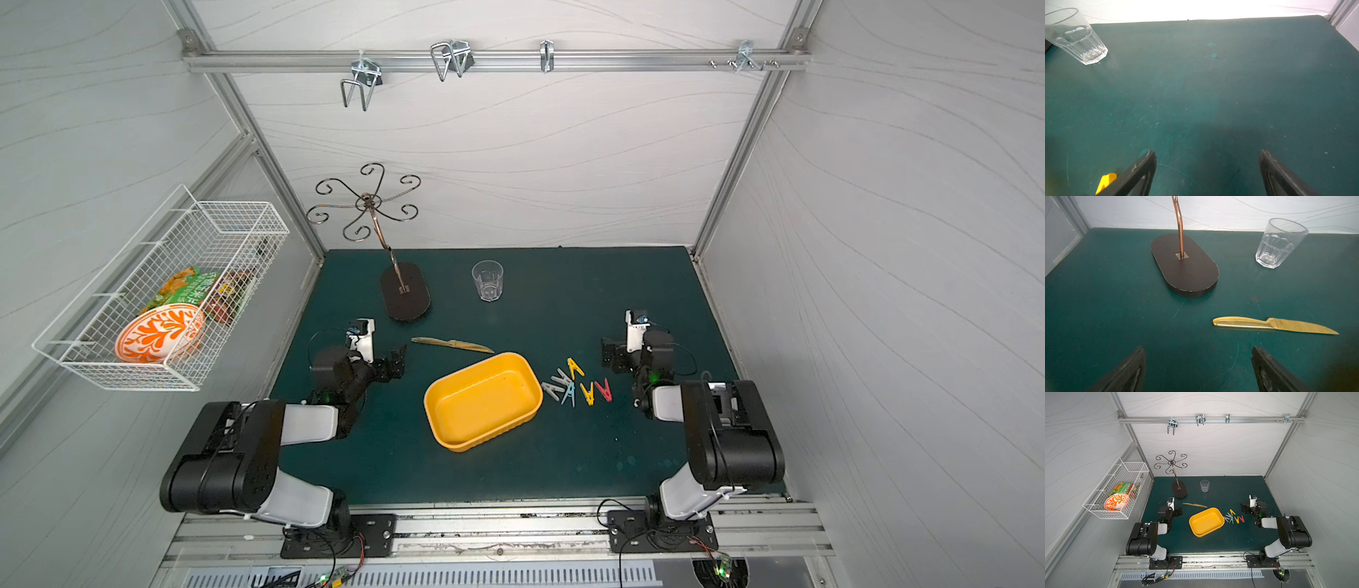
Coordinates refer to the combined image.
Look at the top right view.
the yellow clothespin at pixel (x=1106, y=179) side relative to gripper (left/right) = left
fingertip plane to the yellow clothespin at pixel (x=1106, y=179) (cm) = 1.1
